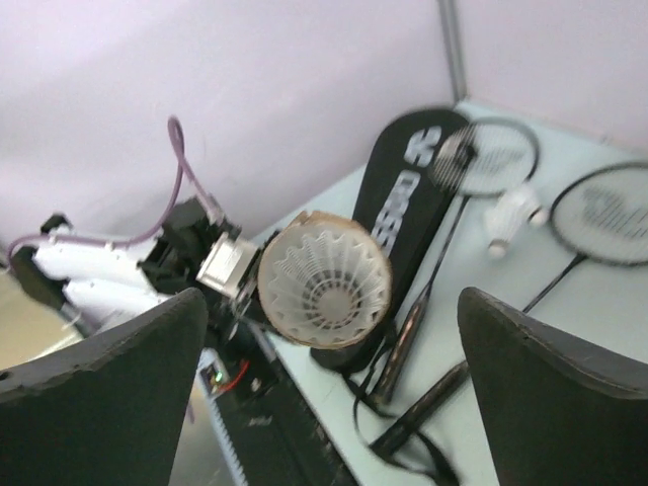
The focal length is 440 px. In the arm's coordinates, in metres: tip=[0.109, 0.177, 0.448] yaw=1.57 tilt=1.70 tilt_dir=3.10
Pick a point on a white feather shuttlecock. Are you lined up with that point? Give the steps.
White feather shuttlecock: pixel (323, 275)
Where the gripper would land, going straight down: below the picture
Gap right in the picture ≈ -0.019 m
Gap up in the picture ≈ 0.053 m
Picture right, in the arm's axes = (cos(yaw), sin(yaw)) = (cos(1.57), sin(1.57)) = (0.001, 1.000)
Picture up, in the arm's axes = (-sin(yaw), cos(yaw)) = (-1.000, 0.001)
Move = gap right · picture right + gap up · picture up = -0.019 · (0.001, 1.000) + 0.053 · (-1.000, 0.001) = (-0.053, -0.019) m
New position = tip + move = (0.109, 0.177) + (-0.053, -0.019) = (0.056, 0.158) m
Distance to move = √((-0.053)² + (-0.019)²) = 0.056 m
Lined up (within 0.02 m)? 0.056 ≥ 0.02, so no
